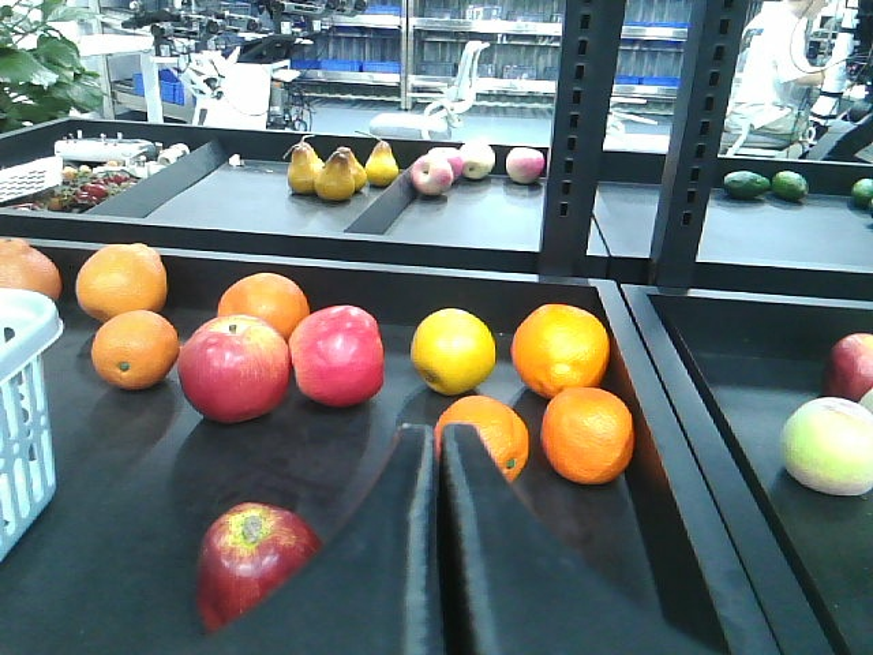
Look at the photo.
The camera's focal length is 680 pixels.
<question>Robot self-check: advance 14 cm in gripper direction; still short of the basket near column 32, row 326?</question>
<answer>Yes.</answer>
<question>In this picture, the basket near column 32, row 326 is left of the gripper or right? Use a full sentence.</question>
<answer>With respect to the fingers, the basket near column 32, row 326 is located on the left.</answer>
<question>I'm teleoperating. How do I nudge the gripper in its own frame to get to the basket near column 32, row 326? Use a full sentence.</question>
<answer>Measured from the fingertips in the tool frame, the basket near column 32, row 326 lies 25.8 cm to the left, 9.8 cm down and 30.5 cm forward.</answer>
